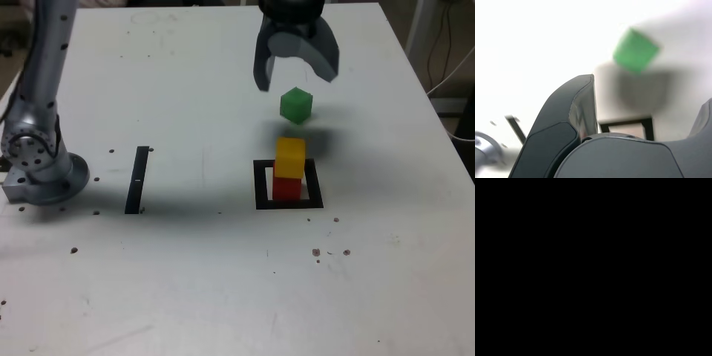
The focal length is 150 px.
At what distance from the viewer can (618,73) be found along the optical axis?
225mm

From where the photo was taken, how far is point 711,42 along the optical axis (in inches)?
7.41

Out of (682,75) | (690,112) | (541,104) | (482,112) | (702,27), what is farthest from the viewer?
(482,112)

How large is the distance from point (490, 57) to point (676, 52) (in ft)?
0.97

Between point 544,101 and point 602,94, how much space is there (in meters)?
0.11

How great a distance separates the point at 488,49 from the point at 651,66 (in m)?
0.26

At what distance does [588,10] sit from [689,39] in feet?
0.46

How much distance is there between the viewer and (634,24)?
19.2 cm

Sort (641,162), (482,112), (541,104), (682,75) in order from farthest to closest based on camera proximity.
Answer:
(482,112), (541,104), (682,75), (641,162)

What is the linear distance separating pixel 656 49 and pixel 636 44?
0.02m

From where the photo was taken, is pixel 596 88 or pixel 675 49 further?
pixel 596 88

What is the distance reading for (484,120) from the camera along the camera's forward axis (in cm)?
31.3

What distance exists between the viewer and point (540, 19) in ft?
0.68

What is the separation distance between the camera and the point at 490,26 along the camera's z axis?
22.1 cm

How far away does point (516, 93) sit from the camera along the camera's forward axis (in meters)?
0.27

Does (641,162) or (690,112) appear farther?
(690,112)

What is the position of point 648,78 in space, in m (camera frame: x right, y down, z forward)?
(0.086, -0.017, 0.222)

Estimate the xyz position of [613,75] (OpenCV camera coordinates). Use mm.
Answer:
(33, -22, 228)

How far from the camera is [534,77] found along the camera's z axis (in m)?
0.25

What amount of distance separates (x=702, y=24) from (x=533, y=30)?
0.23 m

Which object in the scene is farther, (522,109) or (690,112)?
(522,109)

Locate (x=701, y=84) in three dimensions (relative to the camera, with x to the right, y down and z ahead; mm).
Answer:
(164, -7, 215)

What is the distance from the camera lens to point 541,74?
0.24 m
